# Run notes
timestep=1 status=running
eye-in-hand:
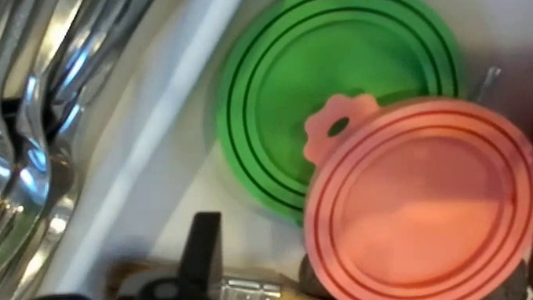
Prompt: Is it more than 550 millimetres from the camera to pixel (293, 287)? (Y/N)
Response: N

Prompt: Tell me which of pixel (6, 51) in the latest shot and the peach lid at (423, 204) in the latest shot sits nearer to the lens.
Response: Pixel (6, 51) in the latest shot

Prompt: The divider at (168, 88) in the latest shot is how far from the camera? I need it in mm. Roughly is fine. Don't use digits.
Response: One hundred fifty-nine millimetres

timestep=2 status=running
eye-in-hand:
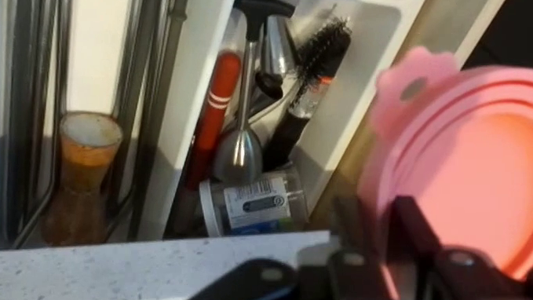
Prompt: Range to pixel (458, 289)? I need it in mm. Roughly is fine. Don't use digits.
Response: One hundred twelve millimetres

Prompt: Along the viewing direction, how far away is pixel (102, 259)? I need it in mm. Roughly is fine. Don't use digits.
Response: Two hundred ninety-eight millimetres

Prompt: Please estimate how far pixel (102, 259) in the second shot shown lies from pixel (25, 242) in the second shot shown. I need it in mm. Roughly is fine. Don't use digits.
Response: One hundred sixty-two millimetres

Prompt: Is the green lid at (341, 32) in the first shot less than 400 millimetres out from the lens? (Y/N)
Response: Y

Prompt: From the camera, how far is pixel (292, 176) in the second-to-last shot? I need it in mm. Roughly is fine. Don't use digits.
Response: Two hundred six millimetres

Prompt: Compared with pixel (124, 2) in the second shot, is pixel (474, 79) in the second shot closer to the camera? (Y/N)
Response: Y

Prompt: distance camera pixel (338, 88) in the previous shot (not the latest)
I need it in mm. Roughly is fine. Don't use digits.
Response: One hundred ninety-eight millimetres

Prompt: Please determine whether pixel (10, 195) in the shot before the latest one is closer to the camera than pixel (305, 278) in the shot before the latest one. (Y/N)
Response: Y

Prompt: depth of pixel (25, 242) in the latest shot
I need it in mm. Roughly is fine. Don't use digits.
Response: Four hundred twenty-nine millimetres

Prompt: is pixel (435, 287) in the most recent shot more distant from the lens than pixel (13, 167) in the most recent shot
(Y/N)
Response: N

